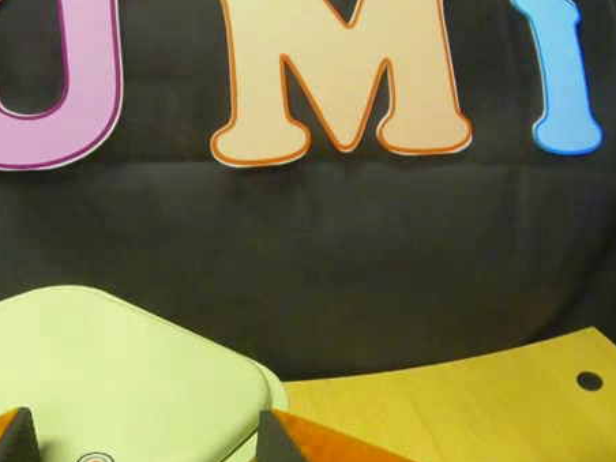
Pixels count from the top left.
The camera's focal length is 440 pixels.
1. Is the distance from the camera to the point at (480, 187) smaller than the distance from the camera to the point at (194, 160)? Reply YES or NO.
NO
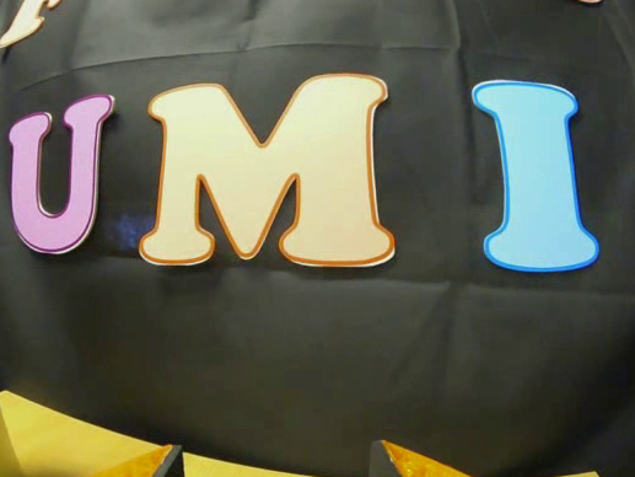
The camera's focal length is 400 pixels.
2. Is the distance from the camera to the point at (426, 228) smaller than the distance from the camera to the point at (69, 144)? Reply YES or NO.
YES
